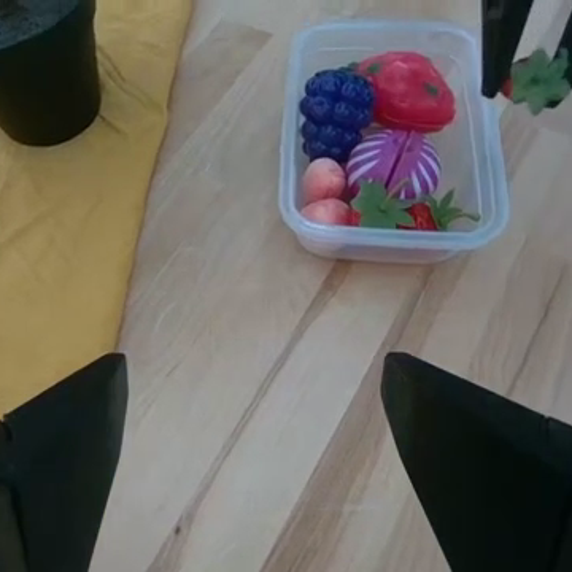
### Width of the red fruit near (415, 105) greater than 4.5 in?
No.

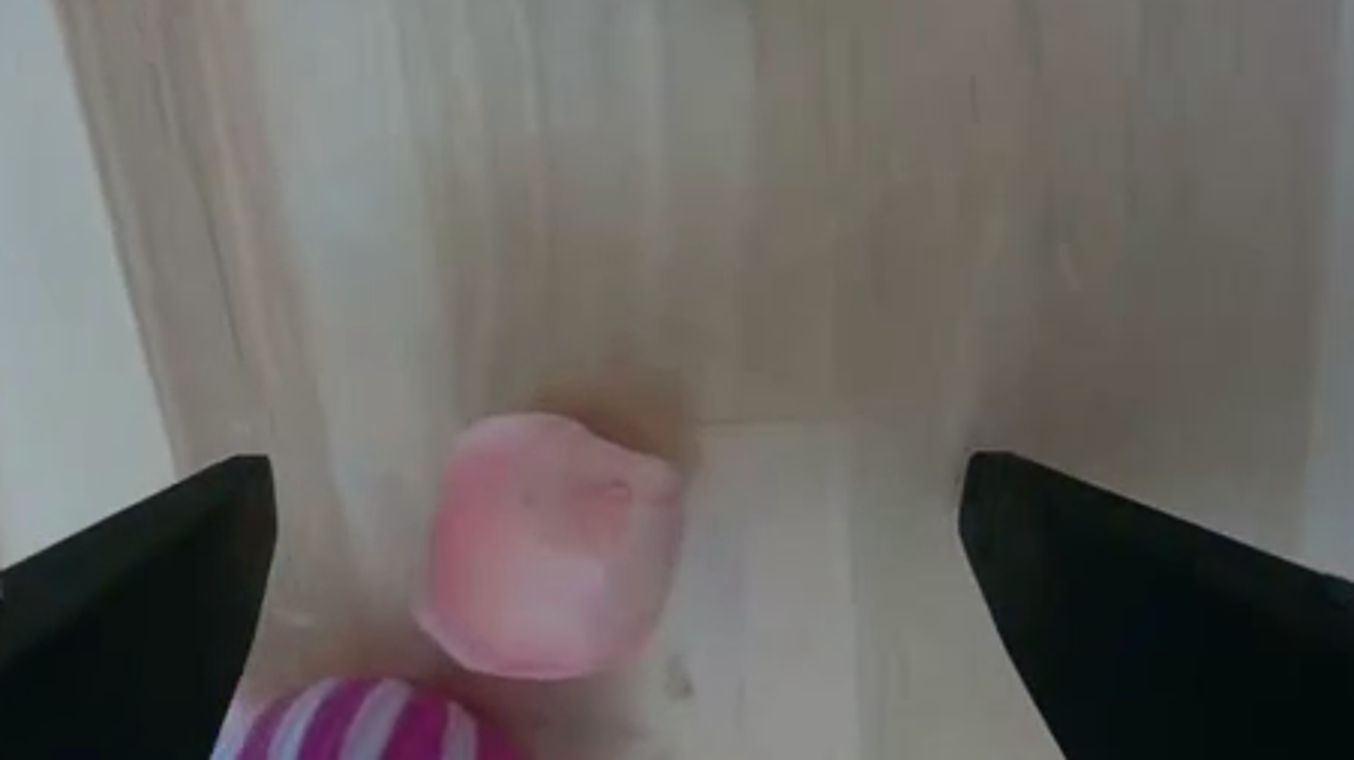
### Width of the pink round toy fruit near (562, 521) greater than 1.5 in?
No.

